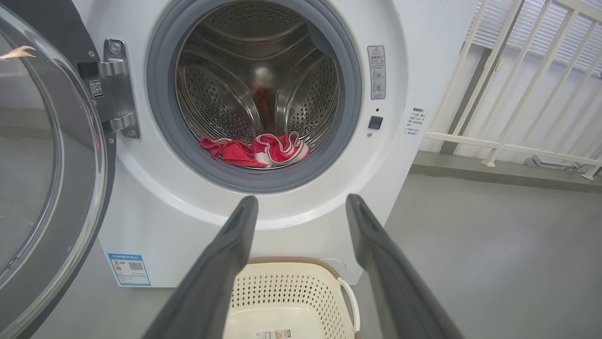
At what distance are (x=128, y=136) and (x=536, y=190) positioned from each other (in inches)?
72.61

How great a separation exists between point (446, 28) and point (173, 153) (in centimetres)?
46.7

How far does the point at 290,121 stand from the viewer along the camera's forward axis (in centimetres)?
65.1

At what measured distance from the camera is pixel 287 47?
0.562 m

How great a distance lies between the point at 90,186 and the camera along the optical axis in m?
0.273

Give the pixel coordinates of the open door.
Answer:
(42, 155)

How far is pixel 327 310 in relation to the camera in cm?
50.8

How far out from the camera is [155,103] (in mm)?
347

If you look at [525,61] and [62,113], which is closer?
[62,113]

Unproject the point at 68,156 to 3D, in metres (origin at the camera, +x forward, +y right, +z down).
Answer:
(0.254, -0.264, -0.008)

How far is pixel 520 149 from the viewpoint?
126.4cm

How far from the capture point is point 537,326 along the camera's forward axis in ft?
1.850

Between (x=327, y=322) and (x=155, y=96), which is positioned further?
(x=327, y=322)

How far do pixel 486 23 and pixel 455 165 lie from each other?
0.694 m

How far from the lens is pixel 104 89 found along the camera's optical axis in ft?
0.924

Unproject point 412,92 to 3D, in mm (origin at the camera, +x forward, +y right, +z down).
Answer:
(361, 180, -112)

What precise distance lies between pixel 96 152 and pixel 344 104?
346mm

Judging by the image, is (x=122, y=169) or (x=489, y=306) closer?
(x=122, y=169)
